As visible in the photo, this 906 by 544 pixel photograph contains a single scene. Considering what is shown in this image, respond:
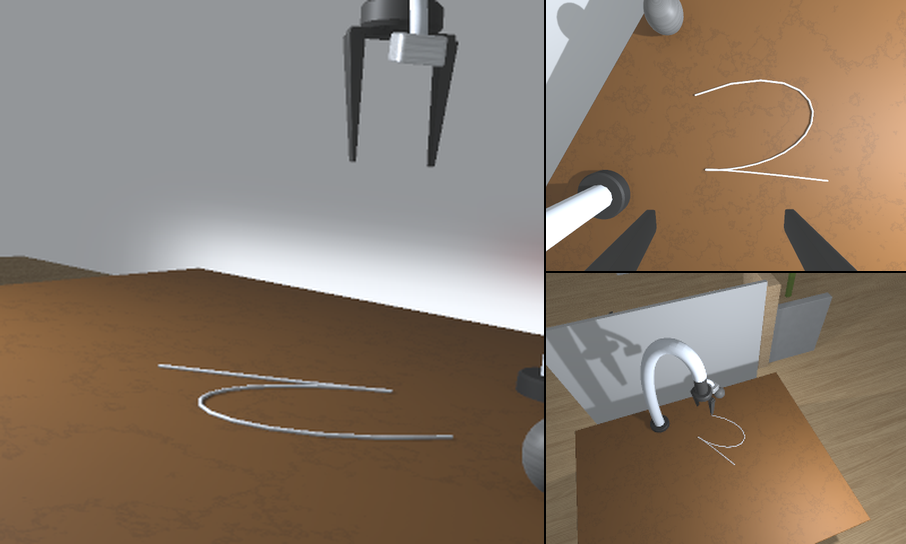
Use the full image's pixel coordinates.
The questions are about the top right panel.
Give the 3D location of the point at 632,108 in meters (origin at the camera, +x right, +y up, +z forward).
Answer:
(-0.170, 0.049, 0.289)

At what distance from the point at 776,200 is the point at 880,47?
11.90 inches

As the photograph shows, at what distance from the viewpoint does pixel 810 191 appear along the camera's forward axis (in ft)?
0.971

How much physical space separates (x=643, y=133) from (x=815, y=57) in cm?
32.1

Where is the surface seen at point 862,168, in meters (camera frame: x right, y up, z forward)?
(0.238, -0.059, 0.292)

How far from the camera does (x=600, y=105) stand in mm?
289

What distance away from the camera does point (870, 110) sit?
0.284 m

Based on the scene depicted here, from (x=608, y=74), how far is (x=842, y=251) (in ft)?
2.706

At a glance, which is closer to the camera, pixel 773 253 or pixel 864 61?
pixel 864 61

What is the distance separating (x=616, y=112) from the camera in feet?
0.951

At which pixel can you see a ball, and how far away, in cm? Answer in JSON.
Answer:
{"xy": [663, 10], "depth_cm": 22.6}

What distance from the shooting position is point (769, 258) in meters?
0.307

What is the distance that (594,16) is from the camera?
1.425ft

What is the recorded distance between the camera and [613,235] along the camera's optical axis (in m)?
0.308

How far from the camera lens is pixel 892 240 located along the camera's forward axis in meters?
0.301

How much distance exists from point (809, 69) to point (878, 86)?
0.116 meters

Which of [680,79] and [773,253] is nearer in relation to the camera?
[680,79]
